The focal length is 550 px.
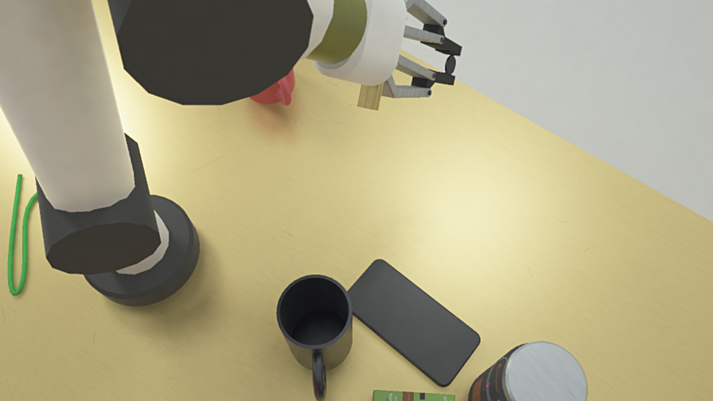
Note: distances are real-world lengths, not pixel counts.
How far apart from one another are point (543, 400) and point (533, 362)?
28 millimetres

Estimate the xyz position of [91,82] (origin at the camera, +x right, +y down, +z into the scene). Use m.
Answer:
(-0.168, -0.075, 0.350)

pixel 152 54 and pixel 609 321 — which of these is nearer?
pixel 152 54

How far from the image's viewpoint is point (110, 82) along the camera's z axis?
38.0 centimetres

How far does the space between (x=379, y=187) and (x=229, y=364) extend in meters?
0.262

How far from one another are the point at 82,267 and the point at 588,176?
56.6cm

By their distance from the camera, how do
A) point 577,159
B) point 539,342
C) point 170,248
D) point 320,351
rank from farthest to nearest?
1. point 577,159
2. point 170,248
3. point 320,351
4. point 539,342

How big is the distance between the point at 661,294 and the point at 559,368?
0.841 feet

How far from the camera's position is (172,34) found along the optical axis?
251 mm

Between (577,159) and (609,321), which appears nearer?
(609,321)

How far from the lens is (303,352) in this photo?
0.489 meters

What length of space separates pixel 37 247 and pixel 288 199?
0.949ft

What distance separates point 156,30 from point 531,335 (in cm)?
49.0

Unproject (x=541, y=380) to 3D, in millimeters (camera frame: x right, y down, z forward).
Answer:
(141, 138, 423)

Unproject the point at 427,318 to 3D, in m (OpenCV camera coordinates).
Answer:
(0.076, 0.125, 0.586)

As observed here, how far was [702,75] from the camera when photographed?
6.146ft

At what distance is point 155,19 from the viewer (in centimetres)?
24.0

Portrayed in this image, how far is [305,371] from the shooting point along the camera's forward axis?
0.569 metres

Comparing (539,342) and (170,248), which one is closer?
(539,342)

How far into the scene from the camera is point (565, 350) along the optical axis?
0.433m

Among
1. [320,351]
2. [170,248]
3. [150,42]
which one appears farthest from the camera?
[170,248]

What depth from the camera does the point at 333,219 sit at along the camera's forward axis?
2.122 ft

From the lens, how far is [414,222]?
64.6 centimetres
